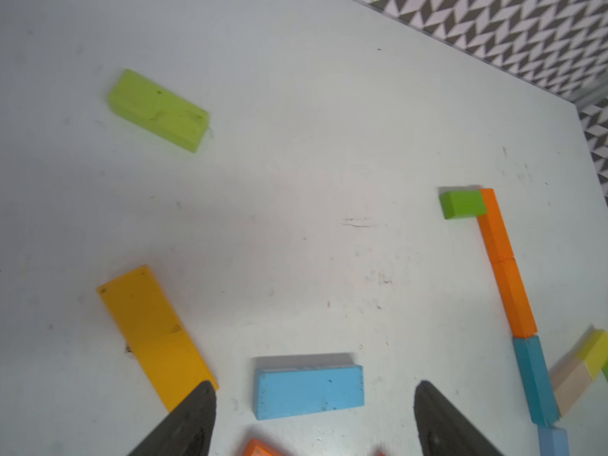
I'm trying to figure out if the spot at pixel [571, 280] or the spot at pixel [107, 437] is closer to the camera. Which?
The nearer one is the spot at pixel [107, 437].
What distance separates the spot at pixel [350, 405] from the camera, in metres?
0.193 m from the camera.
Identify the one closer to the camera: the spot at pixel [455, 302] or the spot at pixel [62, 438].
Going with the spot at pixel [62, 438].
